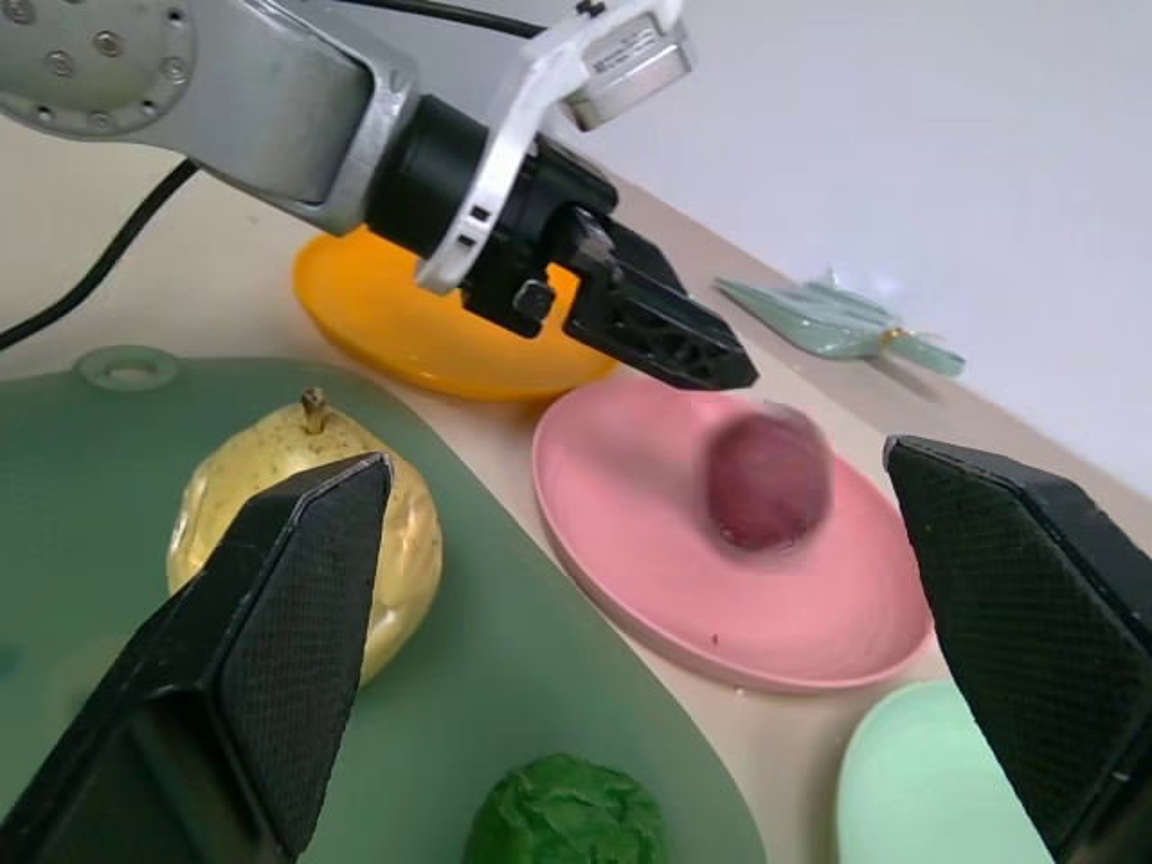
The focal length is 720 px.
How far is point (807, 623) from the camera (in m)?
0.30
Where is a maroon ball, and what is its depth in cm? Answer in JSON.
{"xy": [771, 476], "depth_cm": 34.1}
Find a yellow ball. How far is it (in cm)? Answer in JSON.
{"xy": [407, 562], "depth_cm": 18.6}
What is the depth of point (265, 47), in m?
0.18
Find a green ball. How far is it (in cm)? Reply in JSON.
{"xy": [567, 814], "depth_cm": 15.5}
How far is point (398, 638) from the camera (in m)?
0.19
